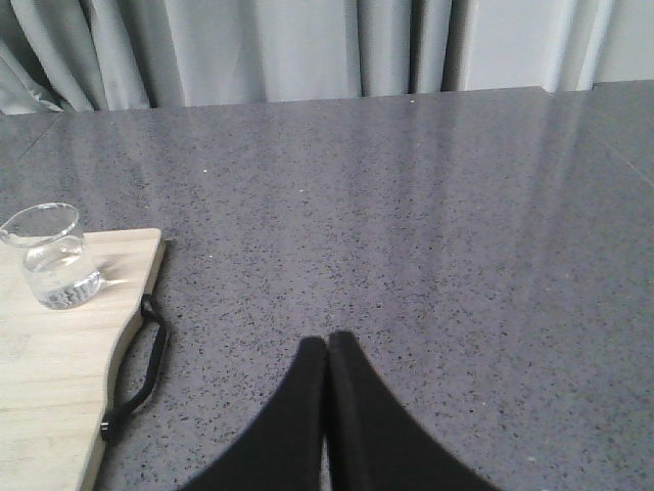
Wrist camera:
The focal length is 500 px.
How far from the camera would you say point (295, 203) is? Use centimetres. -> about 49.9 centimetres
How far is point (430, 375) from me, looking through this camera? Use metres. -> about 0.323 metres
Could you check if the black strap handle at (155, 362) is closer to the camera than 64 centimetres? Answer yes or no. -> yes
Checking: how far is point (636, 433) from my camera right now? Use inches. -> about 11.3 inches
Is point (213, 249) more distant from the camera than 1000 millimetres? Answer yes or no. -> no
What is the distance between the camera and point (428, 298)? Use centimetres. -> about 38.1 centimetres
